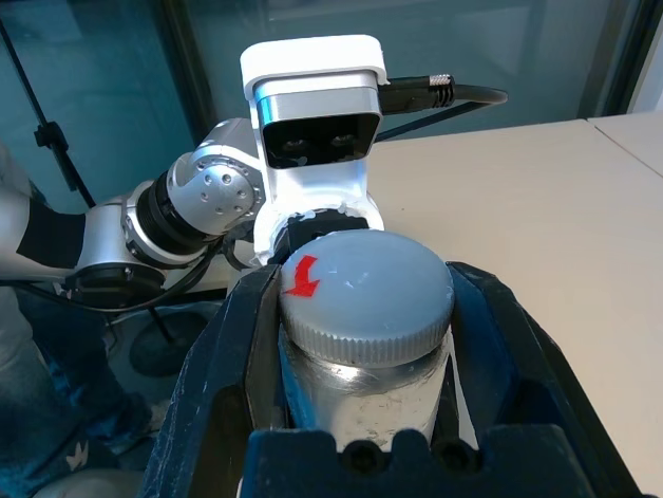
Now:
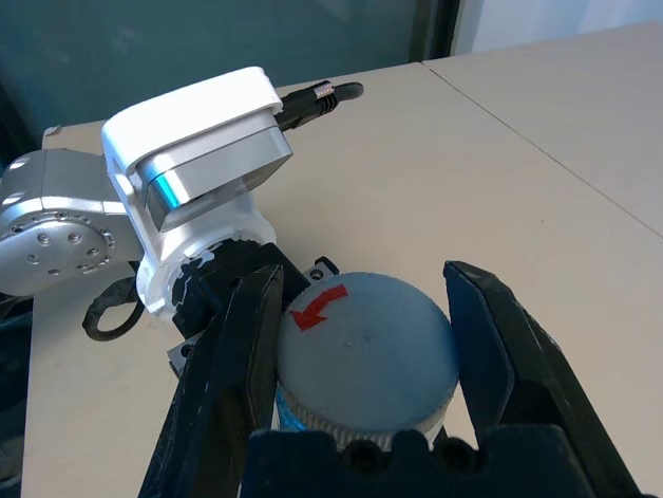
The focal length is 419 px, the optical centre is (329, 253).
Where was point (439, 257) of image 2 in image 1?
[557, 293]
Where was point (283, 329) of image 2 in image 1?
on the gripper
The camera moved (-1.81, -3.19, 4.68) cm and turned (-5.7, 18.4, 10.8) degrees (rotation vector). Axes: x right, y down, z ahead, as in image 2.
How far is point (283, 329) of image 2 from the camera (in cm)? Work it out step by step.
Match in image 1: it moves with the camera, so can't triangulate
Estimated depth: about 11.1 cm
